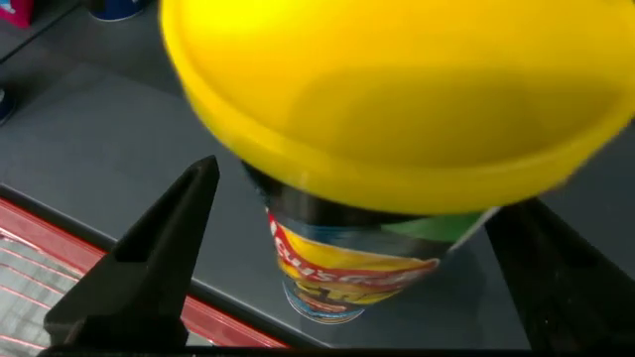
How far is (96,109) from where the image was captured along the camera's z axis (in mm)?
295

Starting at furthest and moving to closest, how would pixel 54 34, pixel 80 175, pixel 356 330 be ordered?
pixel 54 34
pixel 80 175
pixel 356 330

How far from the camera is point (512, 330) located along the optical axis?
0.696ft

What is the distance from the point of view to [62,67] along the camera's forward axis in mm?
321

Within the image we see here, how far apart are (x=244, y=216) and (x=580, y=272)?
0.207 m

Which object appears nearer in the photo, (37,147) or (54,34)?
(37,147)

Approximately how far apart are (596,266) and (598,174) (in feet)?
0.893

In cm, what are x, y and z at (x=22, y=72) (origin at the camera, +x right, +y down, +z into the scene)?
(-28.8, -10.5, 31.5)

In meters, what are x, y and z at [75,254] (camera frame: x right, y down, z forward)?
(-0.183, 0.056, 0.245)

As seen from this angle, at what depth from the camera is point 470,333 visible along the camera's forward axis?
0.688 feet

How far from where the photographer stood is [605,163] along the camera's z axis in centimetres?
28.5

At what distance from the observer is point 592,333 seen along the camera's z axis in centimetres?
6.5

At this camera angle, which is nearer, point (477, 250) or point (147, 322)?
point (147, 322)

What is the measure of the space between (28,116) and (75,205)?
115 millimetres

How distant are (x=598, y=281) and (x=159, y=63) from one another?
0.367 m

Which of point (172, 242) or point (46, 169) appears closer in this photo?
point (172, 242)

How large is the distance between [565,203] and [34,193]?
42.1cm

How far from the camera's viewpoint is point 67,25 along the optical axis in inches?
13.82

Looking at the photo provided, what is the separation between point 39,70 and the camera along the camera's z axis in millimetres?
317

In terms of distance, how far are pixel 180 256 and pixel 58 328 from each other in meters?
0.031

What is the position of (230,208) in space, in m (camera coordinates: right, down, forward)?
(-0.066, 0.022, 0.248)

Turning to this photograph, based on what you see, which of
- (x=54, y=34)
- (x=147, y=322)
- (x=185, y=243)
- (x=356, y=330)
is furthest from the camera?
(x=54, y=34)

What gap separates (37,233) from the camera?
25.2 centimetres
